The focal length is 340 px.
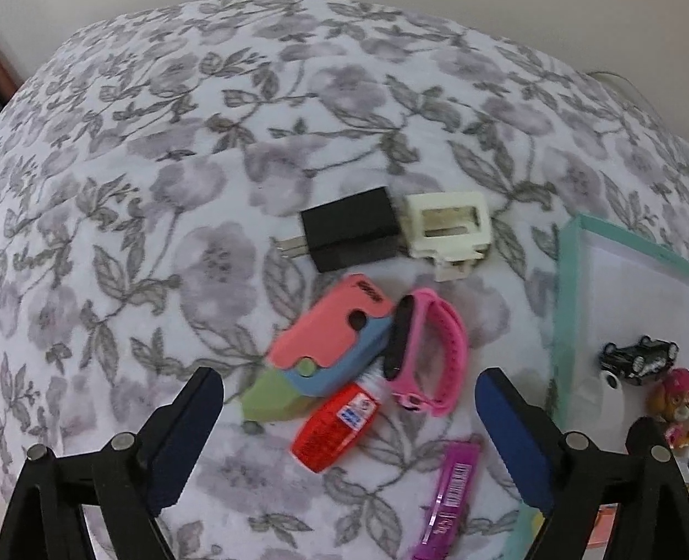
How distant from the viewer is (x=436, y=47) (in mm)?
287

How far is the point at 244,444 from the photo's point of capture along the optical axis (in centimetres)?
17.7

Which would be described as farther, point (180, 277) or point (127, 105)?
point (127, 105)

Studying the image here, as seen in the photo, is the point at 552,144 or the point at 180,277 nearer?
the point at 180,277

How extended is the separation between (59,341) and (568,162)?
44.4 centimetres

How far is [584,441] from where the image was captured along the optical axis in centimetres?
6.5

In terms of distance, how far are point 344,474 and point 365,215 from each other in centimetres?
14.7

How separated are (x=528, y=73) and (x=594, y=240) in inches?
8.21

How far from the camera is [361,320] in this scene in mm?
183

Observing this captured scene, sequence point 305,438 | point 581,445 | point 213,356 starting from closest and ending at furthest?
point 581,445 < point 305,438 < point 213,356

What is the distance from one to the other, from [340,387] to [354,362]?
1.6cm

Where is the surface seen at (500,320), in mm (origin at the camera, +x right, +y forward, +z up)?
(99, 197, -26)

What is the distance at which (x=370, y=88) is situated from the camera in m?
0.263

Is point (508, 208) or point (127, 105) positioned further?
point (127, 105)

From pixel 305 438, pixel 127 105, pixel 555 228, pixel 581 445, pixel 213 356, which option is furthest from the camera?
pixel 127 105

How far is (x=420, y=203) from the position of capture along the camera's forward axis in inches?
7.59

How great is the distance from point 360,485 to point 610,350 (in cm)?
18.7

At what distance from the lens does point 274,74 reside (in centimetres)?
27.5

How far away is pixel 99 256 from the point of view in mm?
219

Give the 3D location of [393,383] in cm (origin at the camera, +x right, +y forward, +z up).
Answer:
(2.4, 16.0, -5.1)

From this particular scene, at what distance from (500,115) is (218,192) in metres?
0.246

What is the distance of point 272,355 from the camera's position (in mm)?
176

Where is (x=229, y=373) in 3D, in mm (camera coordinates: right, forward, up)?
(-69, 191, -56)
